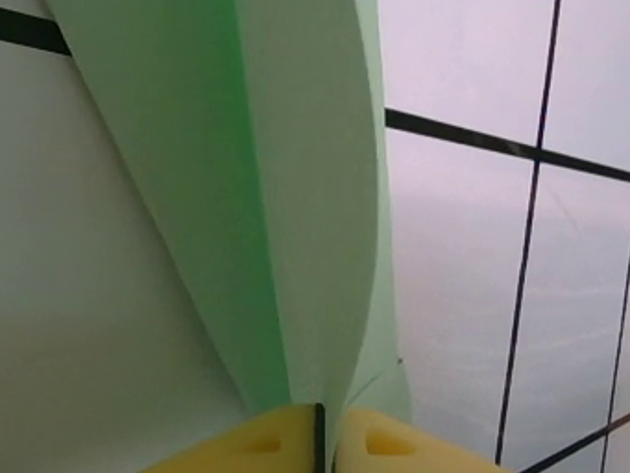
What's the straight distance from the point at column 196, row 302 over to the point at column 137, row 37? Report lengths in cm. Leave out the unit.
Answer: 4.3
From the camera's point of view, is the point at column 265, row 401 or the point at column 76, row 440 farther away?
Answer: point at column 265, row 401
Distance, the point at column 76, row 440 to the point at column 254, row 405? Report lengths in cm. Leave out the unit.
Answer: 3.4
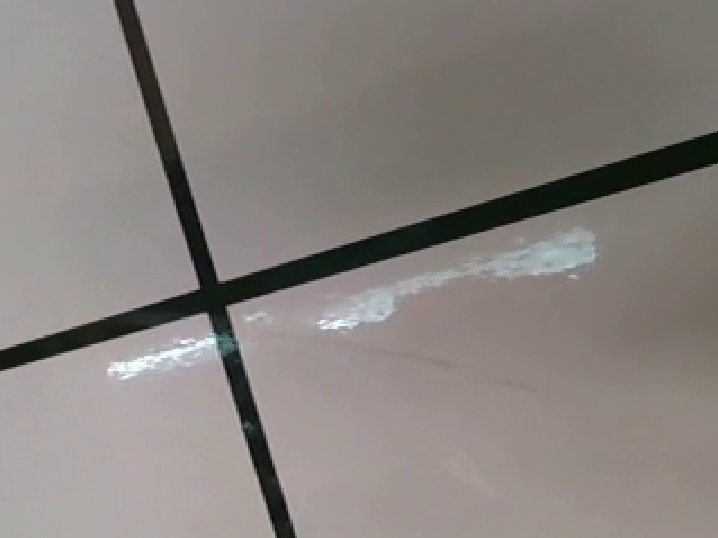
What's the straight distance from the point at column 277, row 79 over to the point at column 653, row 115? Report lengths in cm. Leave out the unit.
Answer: 5.5
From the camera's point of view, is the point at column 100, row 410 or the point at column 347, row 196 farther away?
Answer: point at column 100, row 410
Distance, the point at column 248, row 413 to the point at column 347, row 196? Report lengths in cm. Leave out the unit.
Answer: 4.0
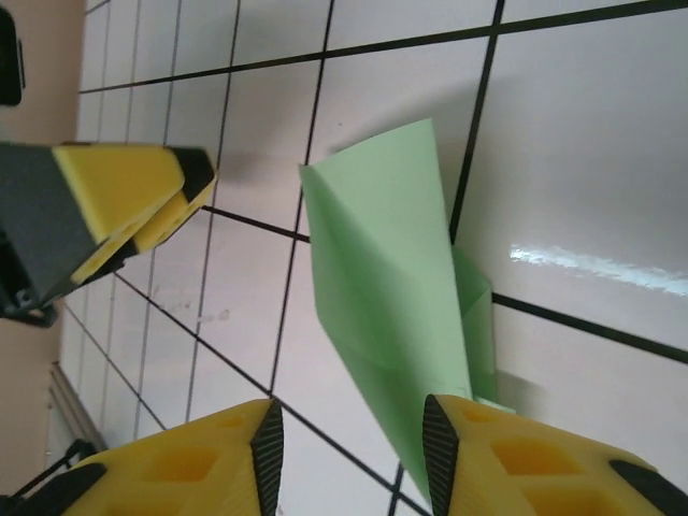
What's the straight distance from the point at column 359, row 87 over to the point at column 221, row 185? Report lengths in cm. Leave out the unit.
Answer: 13.7
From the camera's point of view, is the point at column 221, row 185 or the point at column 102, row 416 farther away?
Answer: point at column 102, row 416
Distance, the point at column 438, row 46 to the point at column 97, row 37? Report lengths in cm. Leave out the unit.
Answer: 51.6
